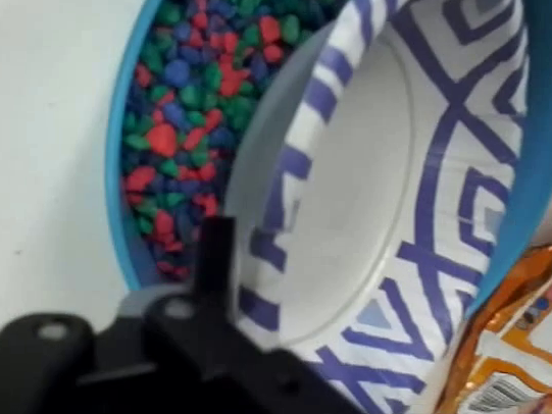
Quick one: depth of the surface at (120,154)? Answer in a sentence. From where the picture was taken, the surface at (120,154) is about 19.6 cm away.
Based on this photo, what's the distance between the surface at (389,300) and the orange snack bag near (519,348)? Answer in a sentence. The distance separating the surface at (389,300) and the orange snack bag near (519,348) is roughly 12.6 cm.
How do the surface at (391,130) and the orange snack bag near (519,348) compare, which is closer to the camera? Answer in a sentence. Of the surface at (391,130) and the orange snack bag near (519,348), the camera is closer to the surface at (391,130).
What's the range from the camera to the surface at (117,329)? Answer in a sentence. From the viewpoint of this photo, the surface at (117,329) is 12.3 cm away.
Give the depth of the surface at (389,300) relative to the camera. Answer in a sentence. The estimated depth of the surface at (389,300) from the camera is 28.9 cm.
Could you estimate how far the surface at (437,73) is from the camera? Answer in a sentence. Along the camera's viewing axis, the surface at (437,73) is 26.0 cm out.
